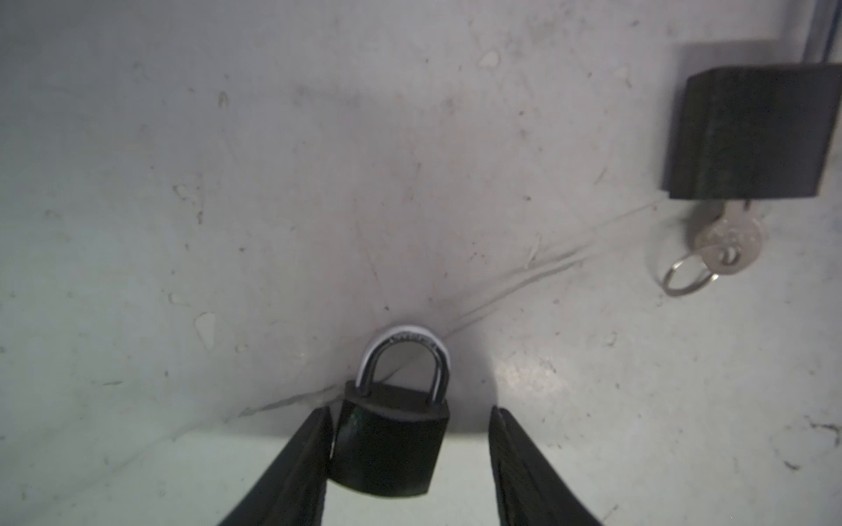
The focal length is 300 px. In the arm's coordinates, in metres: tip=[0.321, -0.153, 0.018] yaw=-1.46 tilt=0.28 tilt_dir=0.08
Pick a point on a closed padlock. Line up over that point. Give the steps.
Closed padlock: pixel (391, 448)
Where the gripper would land: (411, 430)
Error right in the image ≈ -0.006 m
Error up in the image ≈ 0.004 m
Image right, in the arm's axes = (cos(yaw), sin(yaw)) = (cos(-1.46), sin(-1.46)) = (0.111, -0.994)
Image up, in the arm's axes = (-sin(yaw), cos(yaw)) = (0.994, 0.111)
Move = error right · image right + error up · image up = -0.006 · (0.111, -0.994) + 0.004 · (0.994, 0.111) = (0.003, 0.006) m
New position = tip + move = (0.321, -0.153) + (0.003, 0.006) = (0.324, -0.147) m
Length of the move = √(0.003² + 0.006²) = 0.007 m
Lined up before the move (within 0.02 m)? 0.007 < 0.02, so yes
